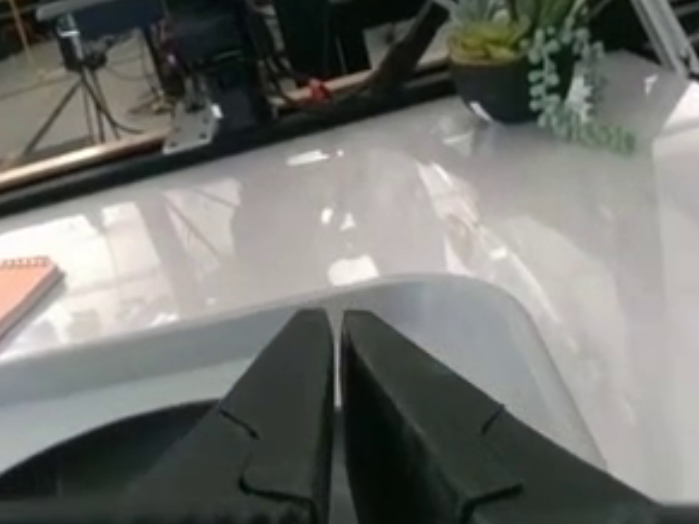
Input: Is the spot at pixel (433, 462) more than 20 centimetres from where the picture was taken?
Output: nope
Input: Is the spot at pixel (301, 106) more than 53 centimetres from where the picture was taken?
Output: yep
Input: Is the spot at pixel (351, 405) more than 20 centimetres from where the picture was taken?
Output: nope
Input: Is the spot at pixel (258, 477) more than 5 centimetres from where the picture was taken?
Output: yep
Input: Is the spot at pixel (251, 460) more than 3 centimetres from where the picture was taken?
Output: yep
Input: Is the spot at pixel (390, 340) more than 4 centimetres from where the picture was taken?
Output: yep
